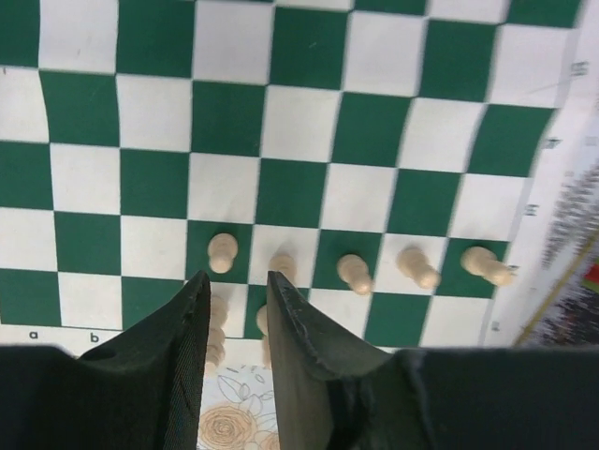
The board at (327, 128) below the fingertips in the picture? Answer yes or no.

No.

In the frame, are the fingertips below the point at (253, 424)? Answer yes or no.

No.

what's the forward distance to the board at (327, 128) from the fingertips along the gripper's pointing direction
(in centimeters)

About 9.3 centimetres.

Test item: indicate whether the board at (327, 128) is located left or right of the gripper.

Right.

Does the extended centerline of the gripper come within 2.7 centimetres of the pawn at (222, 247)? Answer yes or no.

No.

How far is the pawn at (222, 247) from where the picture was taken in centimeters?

About 22.1 centimetres.

